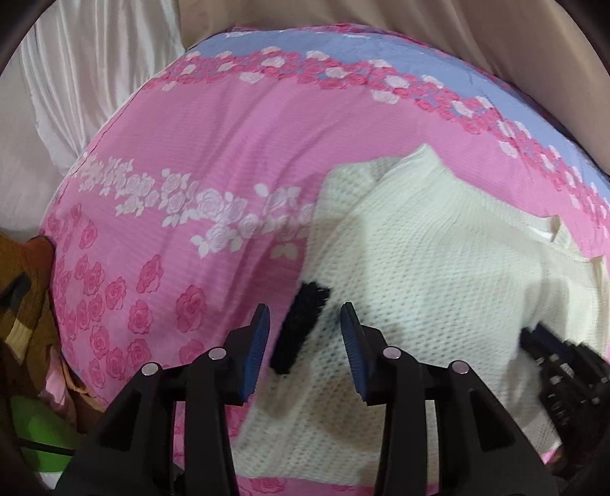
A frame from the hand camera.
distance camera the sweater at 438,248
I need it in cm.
Relative to the camera, the sweater at 438,248 sits at a depth of 14.2 cm.
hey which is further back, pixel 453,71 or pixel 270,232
Given pixel 453,71 and pixel 270,232, the farther one from the lens is pixel 453,71.
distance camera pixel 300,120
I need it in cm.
The camera is separated from pixel 300,120 by 24.8 cm.
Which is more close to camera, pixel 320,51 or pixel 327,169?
Looking at pixel 320,51 and pixel 327,169, what sits nearer the lens is pixel 327,169.
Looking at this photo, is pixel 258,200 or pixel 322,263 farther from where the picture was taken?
Checking pixel 258,200 against pixel 322,263, the farther from the camera turns out to be pixel 258,200.
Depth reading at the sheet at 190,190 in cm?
The z-distance from the camera to the sheet at 190,190 is 21.7 cm.
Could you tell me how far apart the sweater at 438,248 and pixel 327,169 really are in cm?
Measured point to point, the sweater at 438,248 and pixel 327,169 are 12.8 cm apart.
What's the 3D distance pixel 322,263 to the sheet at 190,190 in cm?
The real-world distance between pixel 322,263 and the sheet at 190,190 is approximately 16.2 cm.
